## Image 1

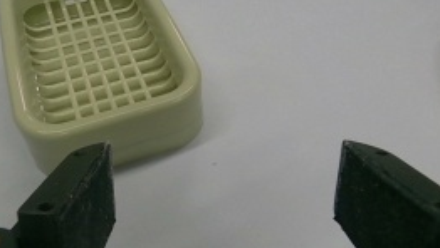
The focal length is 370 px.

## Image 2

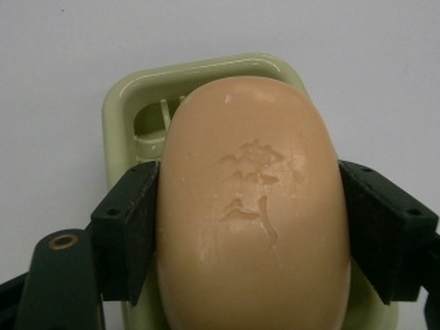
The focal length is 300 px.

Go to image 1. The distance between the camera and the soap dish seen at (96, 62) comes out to nineteen centimetres.
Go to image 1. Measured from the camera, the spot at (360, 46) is twenty-four centimetres away.
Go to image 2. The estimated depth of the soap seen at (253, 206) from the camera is eight centimetres.
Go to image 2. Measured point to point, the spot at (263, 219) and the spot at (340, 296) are three centimetres apart.
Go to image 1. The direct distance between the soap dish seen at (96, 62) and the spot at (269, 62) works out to ten centimetres.
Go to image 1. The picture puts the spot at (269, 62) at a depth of twenty-two centimetres.
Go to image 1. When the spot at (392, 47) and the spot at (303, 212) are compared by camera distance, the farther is the spot at (392, 47).
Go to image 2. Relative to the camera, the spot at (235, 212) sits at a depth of seven centimetres.
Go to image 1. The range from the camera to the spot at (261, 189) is seventeen centimetres.
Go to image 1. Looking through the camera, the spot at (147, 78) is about eighteen centimetres away.
